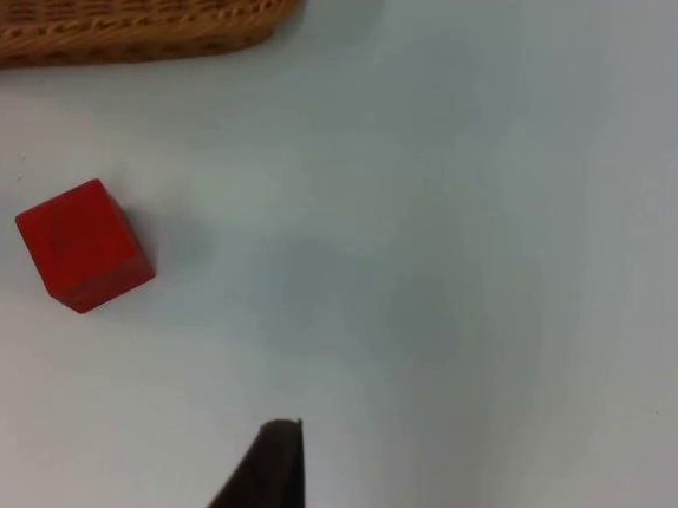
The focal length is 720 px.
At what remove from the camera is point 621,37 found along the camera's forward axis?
480 millimetres

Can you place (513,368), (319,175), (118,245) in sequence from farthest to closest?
(319,175) → (513,368) → (118,245)

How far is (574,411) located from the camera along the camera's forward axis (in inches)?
15.93

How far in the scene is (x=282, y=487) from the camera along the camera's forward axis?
0.092m

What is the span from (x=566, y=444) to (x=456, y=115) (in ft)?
0.689

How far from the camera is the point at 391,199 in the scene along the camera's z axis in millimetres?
443

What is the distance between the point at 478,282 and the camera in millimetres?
427

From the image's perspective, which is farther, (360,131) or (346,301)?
(360,131)

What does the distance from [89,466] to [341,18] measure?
1.042ft

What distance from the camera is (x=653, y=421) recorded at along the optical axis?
1.324 ft

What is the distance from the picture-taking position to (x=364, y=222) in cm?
43.8

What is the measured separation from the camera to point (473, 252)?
1.421 ft

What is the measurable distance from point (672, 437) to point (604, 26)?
0.867 ft

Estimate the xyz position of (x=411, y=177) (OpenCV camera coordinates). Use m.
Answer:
(0.045, -0.047, 0.448)

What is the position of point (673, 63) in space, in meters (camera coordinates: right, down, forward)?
(0.216, -0.123, 0.474)

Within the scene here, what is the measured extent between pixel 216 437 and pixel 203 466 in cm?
1.6

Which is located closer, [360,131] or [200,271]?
[200,271]

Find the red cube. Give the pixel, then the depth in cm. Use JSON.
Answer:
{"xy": [83, 243], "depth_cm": 38.2}
